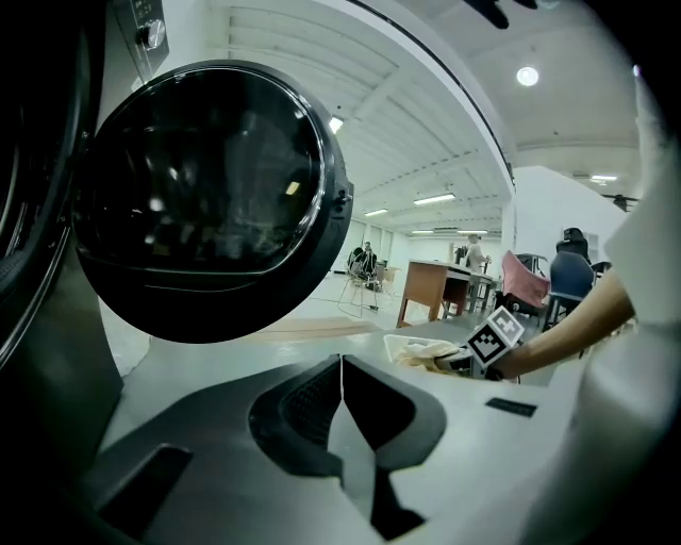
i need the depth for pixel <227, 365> Estimated at 41.1 cm.
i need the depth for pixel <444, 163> Estimated at 252.7 cm.
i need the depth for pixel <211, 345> Estimated at 47.8 cm.
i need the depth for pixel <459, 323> Estimated at 115.2 cm.
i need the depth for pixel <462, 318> Estimated at 129.5 cm.
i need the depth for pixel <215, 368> Estimated at 38.1 cm.
